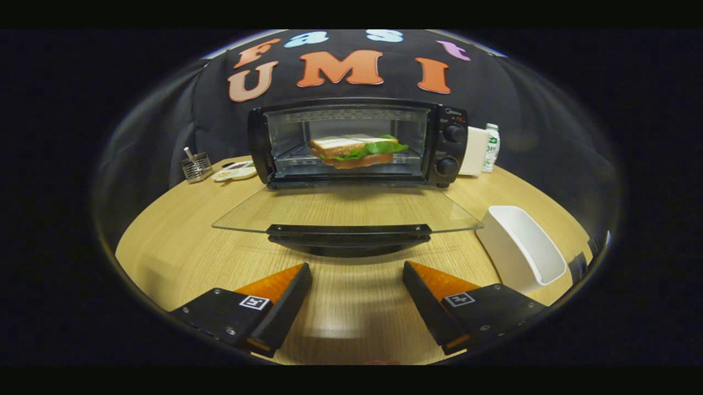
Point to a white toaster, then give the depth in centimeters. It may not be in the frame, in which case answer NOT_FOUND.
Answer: NOT_FOUND
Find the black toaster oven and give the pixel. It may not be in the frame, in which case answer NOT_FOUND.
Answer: (450, 148)
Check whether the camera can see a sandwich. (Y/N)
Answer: Y
